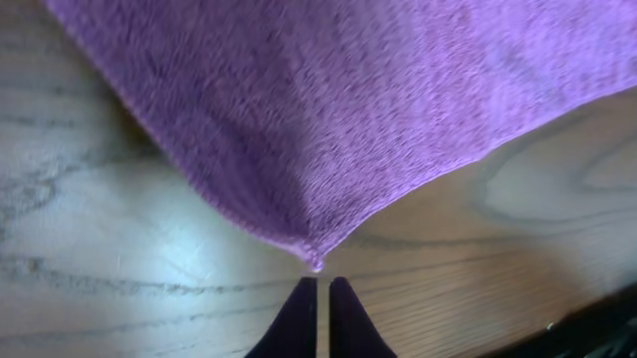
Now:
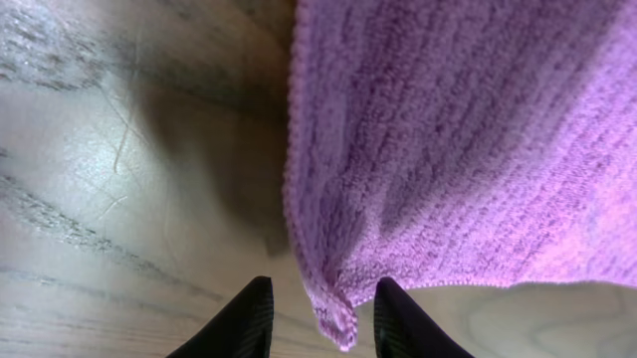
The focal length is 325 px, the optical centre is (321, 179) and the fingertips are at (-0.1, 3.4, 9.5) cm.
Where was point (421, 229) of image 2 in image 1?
[352, 155]
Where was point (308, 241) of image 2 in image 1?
[255, 214]
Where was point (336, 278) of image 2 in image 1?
[309, 228]
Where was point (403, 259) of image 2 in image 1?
[360, 186]
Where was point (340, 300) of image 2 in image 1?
[314, 249]
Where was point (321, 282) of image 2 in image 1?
[296, 239]
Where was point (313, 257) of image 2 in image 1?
[271, 223]
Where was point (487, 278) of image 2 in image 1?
[456, 161]
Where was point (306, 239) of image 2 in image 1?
[253, 214]
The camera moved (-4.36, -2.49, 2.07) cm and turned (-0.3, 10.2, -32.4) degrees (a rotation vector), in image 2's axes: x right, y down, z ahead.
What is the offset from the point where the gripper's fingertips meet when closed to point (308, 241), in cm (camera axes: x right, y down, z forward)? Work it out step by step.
Match in image 1: (255, 214)
Lens distortion: small
With the camera's turn undone = (255, 214) rotated by (0.3, -10.2, 32.4) degrees = (186, 155)
Disparity in x = 186 − 308 = -122 px
Pixels from centre = 186 − 321 = -135 px
Depth = (focal length × move right − pixels from centre × move ahead) ÷ disparity = (325 × (-4.36) − (-135) × 2.07) ÷ (-122) = (-1417 − (-279.45)) ÷ (-122) = -1137.55 ÷ (-122) = 9.3 cm
Right of the camera = (x − centre x) × depth ÷ focal length = (308 − 321) × 9.3 ÷ 325 = -0.4 cm
Down from the camera = (y − centre y) × depth ÷ focal length = (241 − 179) × 9.3 ÷ 325 = 1.8 cm
Offset = (right, down, depth) − fingertips = (-0.4, 1.8, 9.3) − (-0.1, 3.4, 9.5) = (-0.3, -1.6, -0.2) cm
Between the fingers? maybe
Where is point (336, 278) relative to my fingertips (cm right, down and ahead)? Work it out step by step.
Match in image 1: (309, 228)
Lens distortion: small
With the camera's turn undone = (309, 228) rotated by (0.3, -10.2, 32.4) degrees = (228, 197)
Disparity in x = 228 − 336 = -108 px
Pixels from centre = 228 − 321 = -93 px
Depth = (focal length × move right − pixels from centre × move ahead) ÷ disparity = (325 × (-4.36) − (-93) × 2.07) ÷ (-108) = (-1417 − (-192.51)) ÷ (-108) = -1224.49 ÷ (-108) = 11.3 cm
Right of the camera = (x − centre x) × depth ÷ focal length = (336 − 321) × 11.3 ÷ 325 = 0.5 cm
Down from the camera = (y − centre y) × depth ÷ focal length = (278 − 179) × 11.3 ÷ 325 = 3.4 cm
Offset = (right, down, depth) − fingertips = (0.5, 3.4, 11.3) − (-0.1, 3.4, 9.5) = (0.6, 0.0, 1.8) cm
Between the fingers? no
